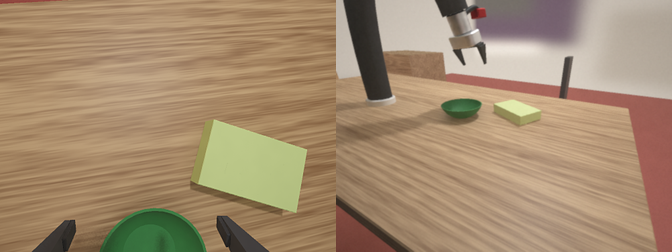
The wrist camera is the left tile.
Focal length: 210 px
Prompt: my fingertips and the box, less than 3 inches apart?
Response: no

